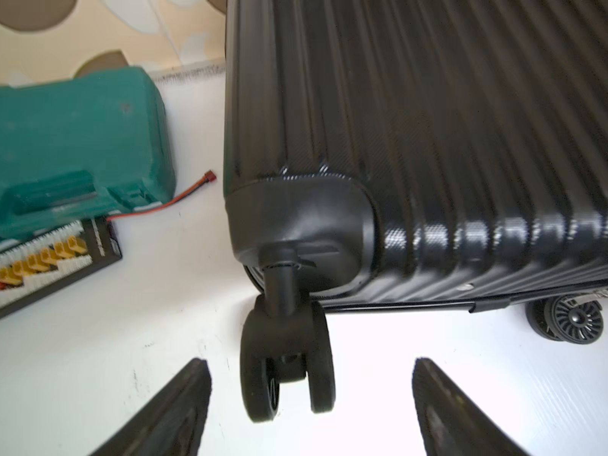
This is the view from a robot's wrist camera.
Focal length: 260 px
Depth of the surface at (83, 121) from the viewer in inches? 12.5 inches
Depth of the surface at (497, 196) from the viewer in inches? 4.4 inches
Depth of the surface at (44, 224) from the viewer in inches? 11.9 inches
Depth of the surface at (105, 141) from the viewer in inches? 12.2 inches
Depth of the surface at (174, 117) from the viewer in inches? 15.5 inches
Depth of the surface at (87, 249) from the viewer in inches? 12.0 inches
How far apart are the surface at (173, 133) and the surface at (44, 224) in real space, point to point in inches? 7.3 inches
